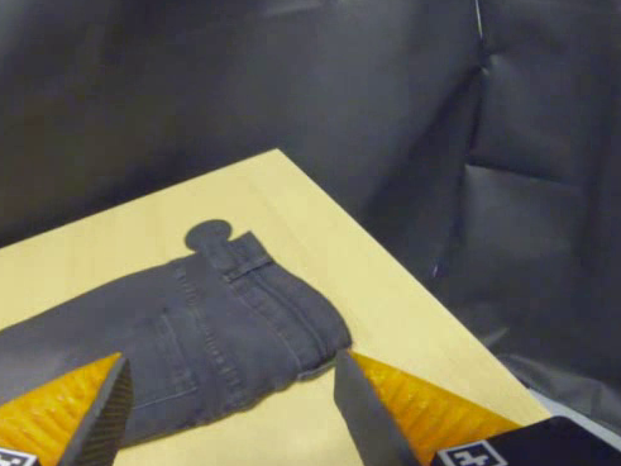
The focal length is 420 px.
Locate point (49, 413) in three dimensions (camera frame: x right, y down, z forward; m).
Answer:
(-0.070, 0.062, 0.088)

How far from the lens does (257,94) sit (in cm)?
51.7

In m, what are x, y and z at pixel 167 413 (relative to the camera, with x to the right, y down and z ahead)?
(-0.082, 0.130, 0.221)

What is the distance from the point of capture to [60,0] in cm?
32.0

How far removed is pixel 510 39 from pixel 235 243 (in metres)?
0.572

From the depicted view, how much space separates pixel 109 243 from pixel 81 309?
0.129 metres

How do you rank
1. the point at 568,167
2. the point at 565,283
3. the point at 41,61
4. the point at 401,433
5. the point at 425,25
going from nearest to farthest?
the point at 401,433, the point at 41,61, the point at 425,25, the point at 568,167, the point at 565,283

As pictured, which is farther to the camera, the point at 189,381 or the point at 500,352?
the point at 500,352

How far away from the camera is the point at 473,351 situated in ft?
0.817

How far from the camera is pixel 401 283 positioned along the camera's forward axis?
31.2 centimetres

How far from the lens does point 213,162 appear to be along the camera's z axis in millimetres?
550

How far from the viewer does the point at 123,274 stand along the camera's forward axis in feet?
1.224

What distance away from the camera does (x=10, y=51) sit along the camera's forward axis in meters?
0.323

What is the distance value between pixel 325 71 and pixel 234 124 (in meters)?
0.155

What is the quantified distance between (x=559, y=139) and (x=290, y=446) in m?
0.654

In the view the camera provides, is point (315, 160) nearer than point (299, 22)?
No

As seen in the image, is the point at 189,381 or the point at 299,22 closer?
the point at 189,381

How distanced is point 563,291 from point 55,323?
0.861 meters

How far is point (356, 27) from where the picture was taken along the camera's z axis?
50.4 centimetres

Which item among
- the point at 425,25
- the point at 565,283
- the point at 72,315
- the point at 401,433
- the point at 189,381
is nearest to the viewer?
the point at 401,433

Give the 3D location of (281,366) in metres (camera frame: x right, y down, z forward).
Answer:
(-0.015, 0.095, 0.243)

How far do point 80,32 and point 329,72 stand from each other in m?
0.337

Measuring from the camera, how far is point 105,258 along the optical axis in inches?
15.62
